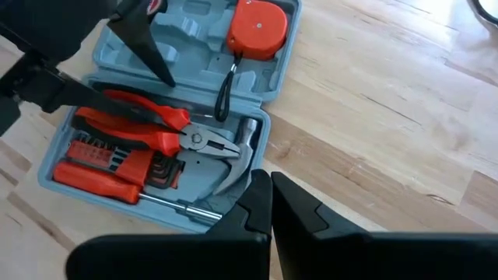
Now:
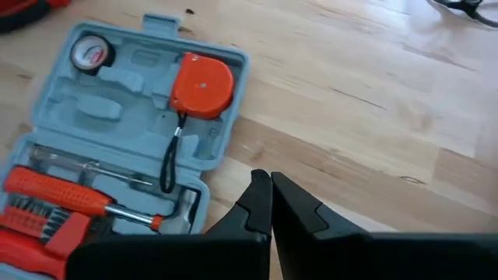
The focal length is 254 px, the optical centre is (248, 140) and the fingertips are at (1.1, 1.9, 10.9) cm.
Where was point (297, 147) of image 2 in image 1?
[324, 151]
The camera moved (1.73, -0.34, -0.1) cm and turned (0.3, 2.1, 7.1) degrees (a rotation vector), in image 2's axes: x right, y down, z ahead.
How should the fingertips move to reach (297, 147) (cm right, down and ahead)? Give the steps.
In image 1: (324, 151)
Lens distortion: small
With the camera's turn undone = (324, 151) rotated by (-0.3, -2.1, -7.1) degrees = (315, 143)
Disparity in x = 315 - 297 = 18 px
Pixels from centre = 315 - 248 = 67 px
Depth = (focal length * move right - pixels from centre * move ahead) / disparity = (254 * 1.73 - 67 * (-0.1)) / 18 = (439.42 - (-6.7)) / 18 = 446.12 / 18 = 24.8 cm
Right of the camera = (x - centre x) * depth / focal length = (297 - 248) * 24.8 / 254 = 4.8 cm
Down from the camera = (y - centre y) * depth / focal length = (147 - 140) * 24.8 / 254 = 0.7 cm
From the fingertips = (right, down, depth) - fingertips = (4.8, 0.7, 24.8) - (1.1, 1.9, 10.9) = (3.7, -1.2, 13.9) cm
Is that point where the fingertips would close? no
